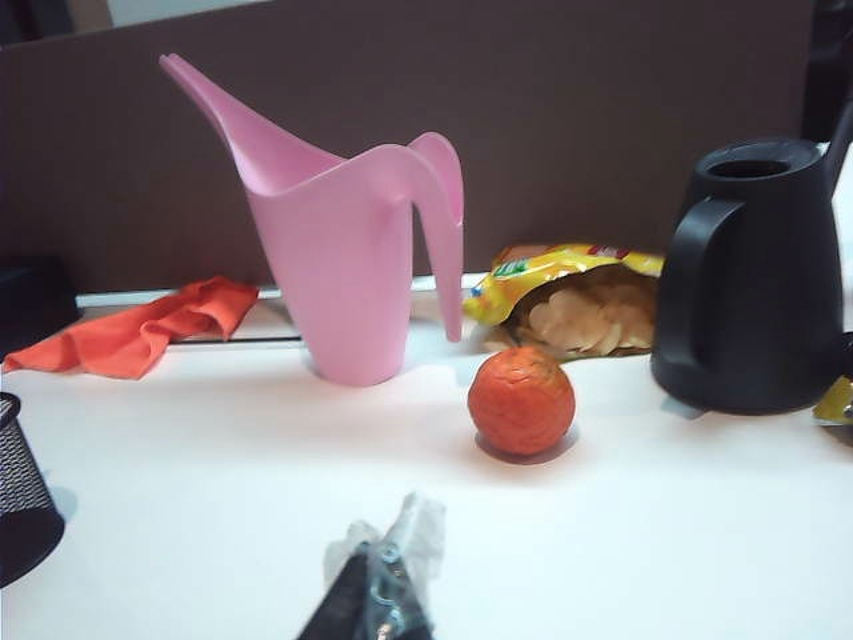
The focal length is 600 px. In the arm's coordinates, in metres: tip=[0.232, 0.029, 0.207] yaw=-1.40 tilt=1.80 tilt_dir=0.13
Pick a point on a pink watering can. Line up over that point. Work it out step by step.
Pink watering can: pixel (349, 255)
Spot straight below the gripper: below the image
Error right in the image ≈ -0.068 m
Error up in the image ≈ 0.392 m
Image right, in the arm's axes = (cos(yaw), sin(yaw)) = (cos(-1.40), sin(-1.40)) = (0.170, -0.985)
Image up, in the arm's axes = (-sin(yaw), cos(yaw)) = (0.985, 0.170)
Move = error right × image right + error up × image up = -0.068 × (0.170, -0.985) + 0.392 × (0.985, 0.170) = (0.375, 0.134) m
Target = tip + move = (0.232, 0.029) + (0.375, 0.134) = (0.607, 0.163) m
Distance to move = √(0.375² + 0.134²) = 0.398 m
Already lined up (within 0.02 m)? 0.398 ≥ 0.02, so no
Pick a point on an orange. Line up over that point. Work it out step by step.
Orange: pixel (523, 402)
Spot straight below the gripper: below the image
Error right in the image ≈ 0.049 m
Error up in the image ≈ 0.282 m
Image right, in the arm's axes = (cos(yaw), sin(yaw)) = (cos(-1.40), sin(-1.40)) = (0.170, -0.985)
Image up, in the arm's axes = (-sin(yaw), cos(yaw)) = (0.985, 0.170)
Move = error right × image right + error up × image up = 0.049 × (0.170, -0.985) + 0.282 × (0.985, 0.170) = (0.286, 0.000) m
Target = tip + move = (0.232, 0.029) + (0.286, 0.000) = (0.518, 0.029) m
Distance to move = √(0.286² + 0.000²) = 0.286 m
Already lined up (within 0.02 m)? 0.286 ≥ 0.02, so no
